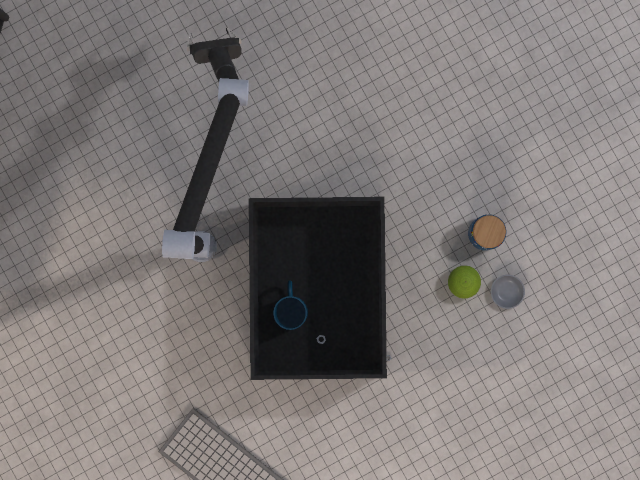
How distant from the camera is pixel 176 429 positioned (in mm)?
3822

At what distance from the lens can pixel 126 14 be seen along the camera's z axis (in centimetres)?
386.7

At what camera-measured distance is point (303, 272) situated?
3.841 metres

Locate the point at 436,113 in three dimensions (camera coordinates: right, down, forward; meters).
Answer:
(0.273, -0.296, 3.854)

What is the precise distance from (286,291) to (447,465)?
0.552m

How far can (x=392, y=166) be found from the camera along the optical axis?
12.633 ft

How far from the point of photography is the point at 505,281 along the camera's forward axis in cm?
383.5

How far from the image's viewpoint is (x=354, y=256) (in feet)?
12.604

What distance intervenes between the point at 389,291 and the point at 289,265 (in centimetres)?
24.1

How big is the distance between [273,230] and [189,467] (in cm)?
58.4

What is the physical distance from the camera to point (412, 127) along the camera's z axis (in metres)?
3.853

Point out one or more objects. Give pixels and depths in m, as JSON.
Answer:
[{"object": "jar", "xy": [487, 232], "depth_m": 3.731}]

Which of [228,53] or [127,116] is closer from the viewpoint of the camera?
[228,53]

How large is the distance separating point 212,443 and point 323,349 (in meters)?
0.337

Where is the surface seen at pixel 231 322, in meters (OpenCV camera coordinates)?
(-0.207, 0.193, 3.842)

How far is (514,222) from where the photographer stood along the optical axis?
3.844 meters

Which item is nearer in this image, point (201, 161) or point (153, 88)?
point (201, 161)
